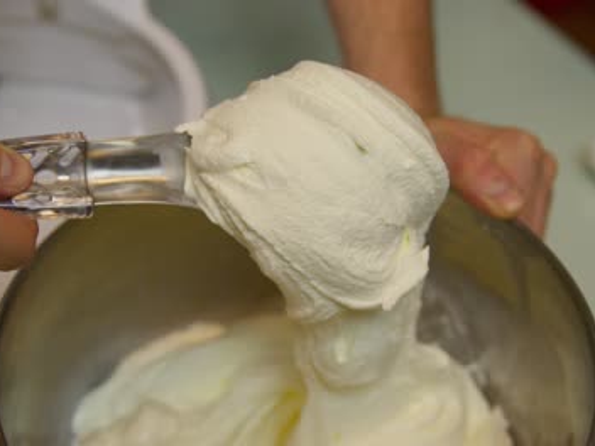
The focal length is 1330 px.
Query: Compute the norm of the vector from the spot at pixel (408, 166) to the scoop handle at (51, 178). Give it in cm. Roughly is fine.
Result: 18
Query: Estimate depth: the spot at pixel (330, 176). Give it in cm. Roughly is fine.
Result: 66
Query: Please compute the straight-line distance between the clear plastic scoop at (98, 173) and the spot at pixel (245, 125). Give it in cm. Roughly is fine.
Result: 8
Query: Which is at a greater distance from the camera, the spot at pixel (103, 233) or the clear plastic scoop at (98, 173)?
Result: spot at pixel (103, 233)
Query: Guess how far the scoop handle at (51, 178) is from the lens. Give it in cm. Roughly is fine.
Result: 67
